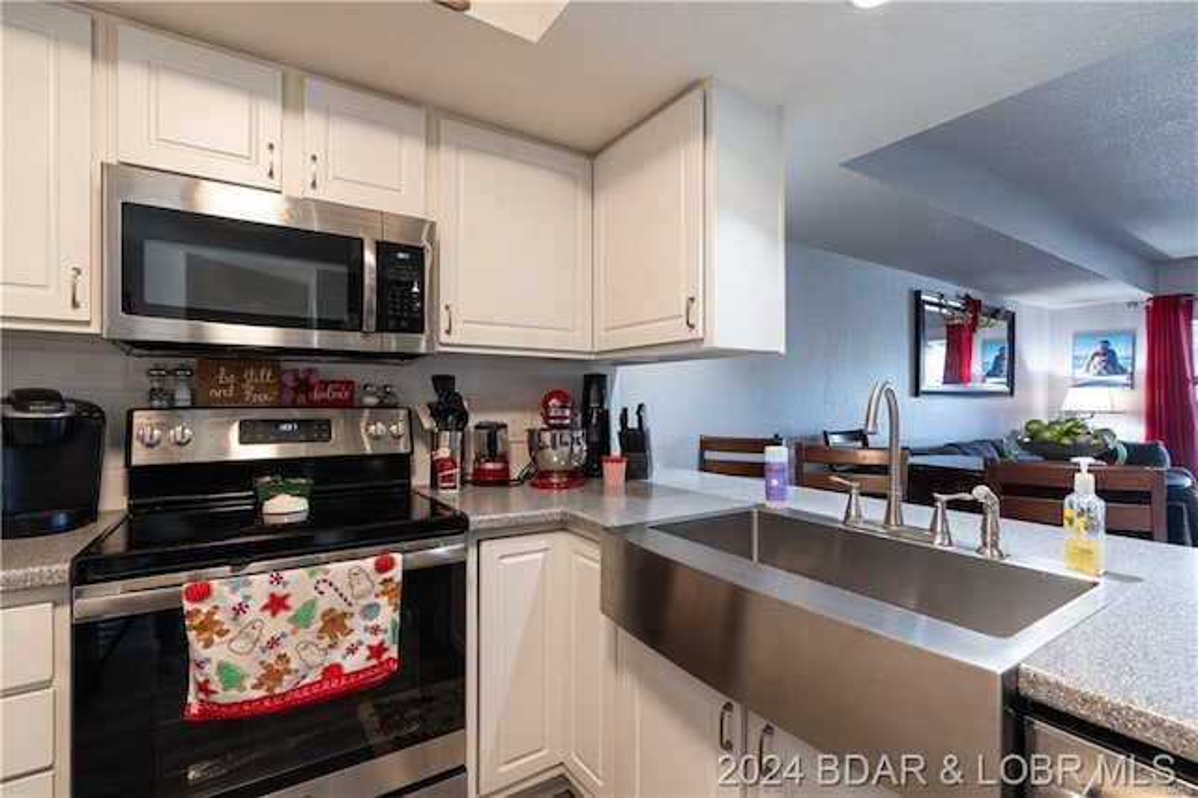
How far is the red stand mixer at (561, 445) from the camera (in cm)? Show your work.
Edges: (557, 389), (557, 489)
Physical size ≈ 36.6 cm
Size in pixels = 489 - 389 = 100 px
Focal length ≈ 530 px
Distance = focal length · physical size / size in pixels = 530 · 36.6 / 100 = 194.0 cm
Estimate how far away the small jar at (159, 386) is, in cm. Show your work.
Edges: (157, 363), (158, 408)
Physical size ≈ 12.8 cm
Size in pixels = √((158 - 157)² + (408 - 363)²) = 45 px
Distance = focal length · physical size / size in pixels = 530 · 12.8 / 45 = 150.8 cm
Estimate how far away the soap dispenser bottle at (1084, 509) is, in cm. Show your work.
Edges: (1084, 457), (1084, 575)
Physical size ≈ 21.1 cm
Size in pixels = 575 - 457 = 118 px
Distance = focal length · physical size / size in pixels = 530 · 21.1 / 118 = 94.8 cm
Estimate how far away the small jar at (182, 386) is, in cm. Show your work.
Edges: (182, 365), (182, 407)
Physical size ≈ 12.3 cm
Size in pixels = 407 - 365 = 42 px
Distance = focal length · physical size / size in pixels = 530 · 12.3 / 42 = 155.2 cm
